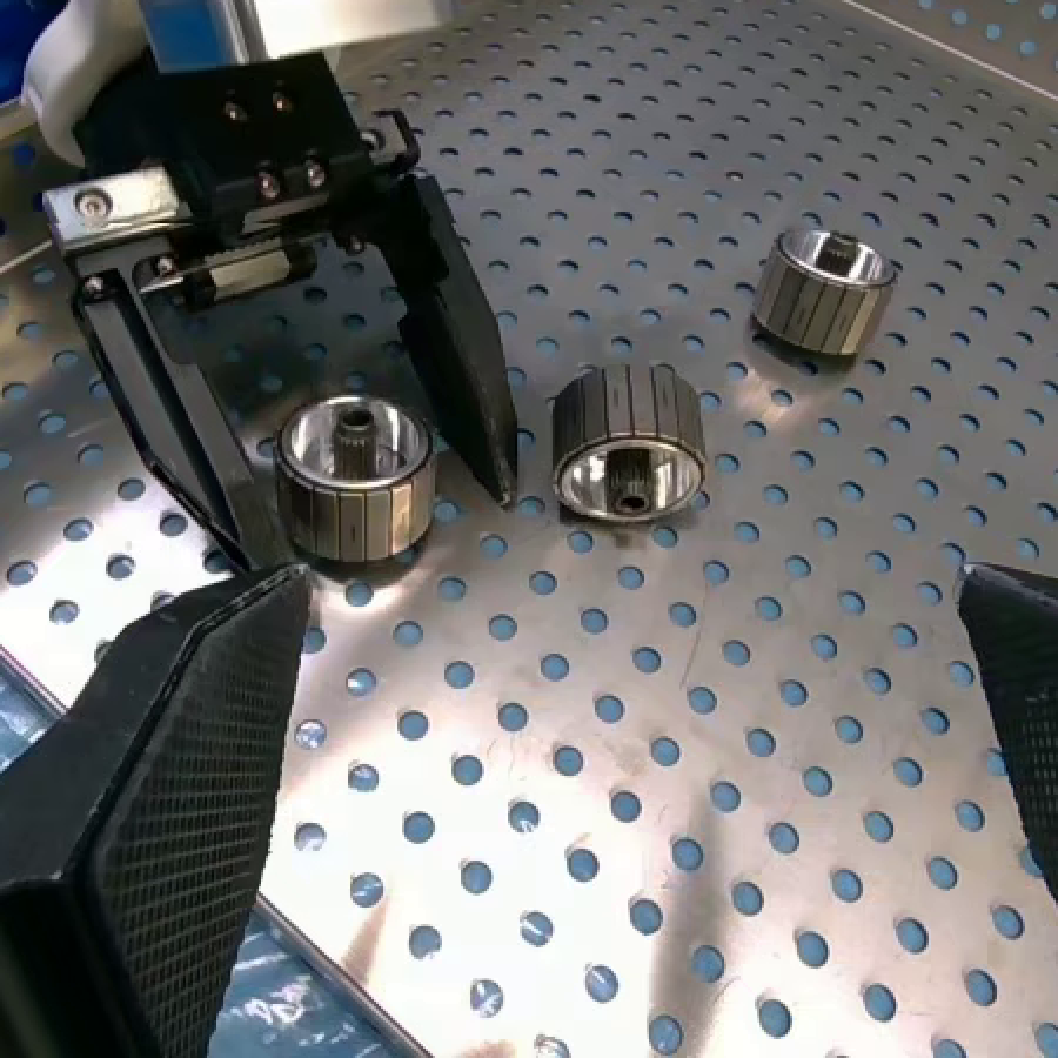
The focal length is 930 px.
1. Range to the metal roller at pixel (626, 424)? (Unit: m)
About 0.202 metres.
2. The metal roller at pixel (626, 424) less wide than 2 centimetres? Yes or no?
No.
